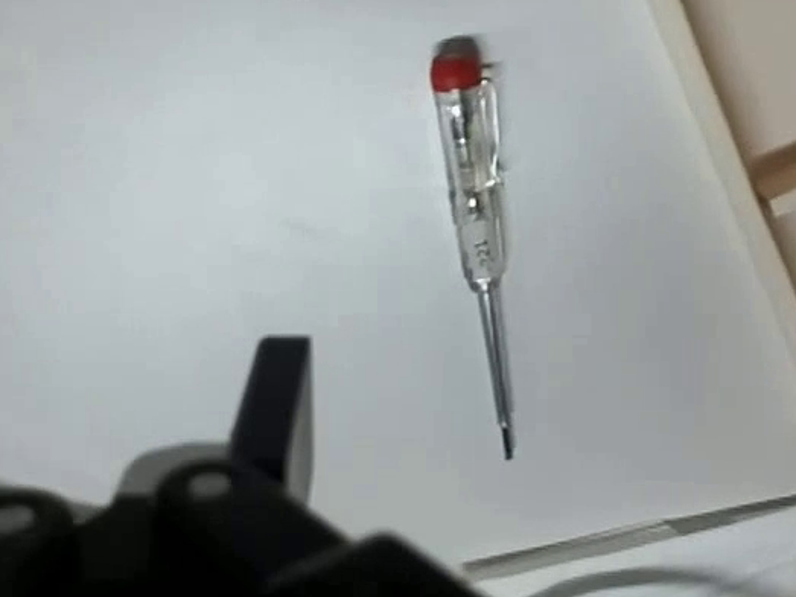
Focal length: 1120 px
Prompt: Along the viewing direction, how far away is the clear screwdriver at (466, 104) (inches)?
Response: 13.4 in

